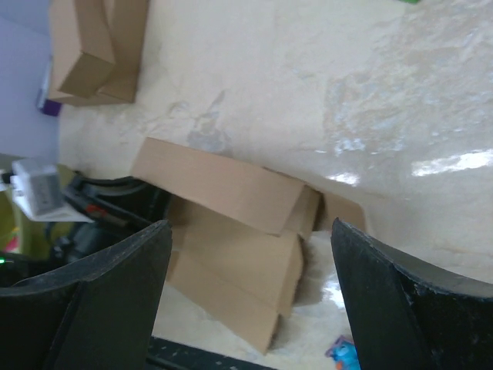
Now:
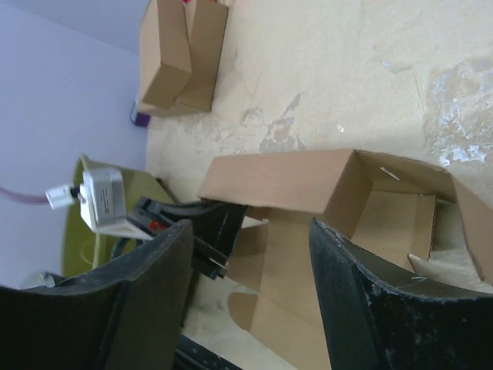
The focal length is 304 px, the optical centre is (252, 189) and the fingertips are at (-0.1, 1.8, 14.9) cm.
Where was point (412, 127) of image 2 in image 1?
[315, 123]
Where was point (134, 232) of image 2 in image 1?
[72, 216]
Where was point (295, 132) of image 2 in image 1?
[221, 126]
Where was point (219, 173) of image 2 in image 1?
[149, 157]
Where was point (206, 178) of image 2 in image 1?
[136, 162]
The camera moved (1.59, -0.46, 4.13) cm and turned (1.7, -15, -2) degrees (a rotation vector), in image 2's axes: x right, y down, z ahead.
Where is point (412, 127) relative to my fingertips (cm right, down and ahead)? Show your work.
In image 1: (315, 123)
Lens distortion: small
With the camera's turn undone = (315, 123) rotated by (-1.7, 15, 2) degrees = (407, 130)
Shift in x = 407 − 412 = -5 px, too small to triangulate
Depth ≈ 24.8 cm
Right of the camera ≈ 13.2 cm
Down from the camera ≈ -5.1 cm
From the fingertips = (right, down, depth) − fingertips = (13.2, -5.1, 24.8) − (-0.1, 1.8, 14.9) = (13.3, -6.9, 9.9) cm
Between the fingers? no
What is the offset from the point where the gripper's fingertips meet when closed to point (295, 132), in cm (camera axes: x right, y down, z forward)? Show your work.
In image 1: (221, 126)
Lens distortion: small
With the camera's turn undone = (221, 126) rotated by (-1.7, 15, 2) degrees = (303, 135)
Shift in x = 303 − 295 = 8 px, too small to triangulate
Depth ≈ 36.0 cm
Right of the camera = (x − centre x) × depth / focal length = (295 − 252) × 36.0 / 304 = 5.1 cm
Down from the camera = (y − centre y) × depth / focal length = (132 − 189) × 36.0 / 304 = -6.8 cm
From the fingertips = (right, down, depth) − fingertips = (5.1, -6.8, 36.0) − (-0.1, 1.8, 14.9) = (5.2, -8.6, 21.1) cm
Between the fingers? no
